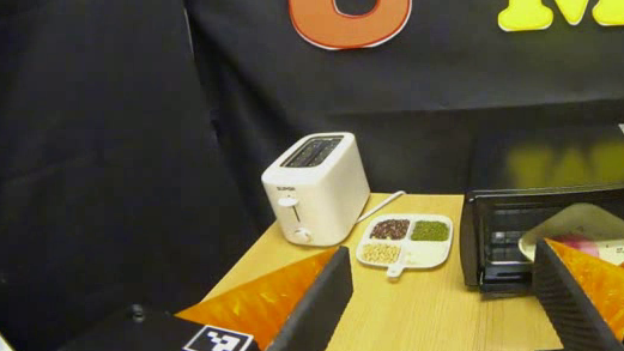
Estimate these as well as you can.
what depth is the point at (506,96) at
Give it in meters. 0.628
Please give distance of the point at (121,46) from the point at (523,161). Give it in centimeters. 74.1
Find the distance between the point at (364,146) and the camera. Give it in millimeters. 795
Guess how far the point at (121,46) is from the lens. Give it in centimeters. 66.1
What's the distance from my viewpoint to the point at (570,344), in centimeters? 9.0
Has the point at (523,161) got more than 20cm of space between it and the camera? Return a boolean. True
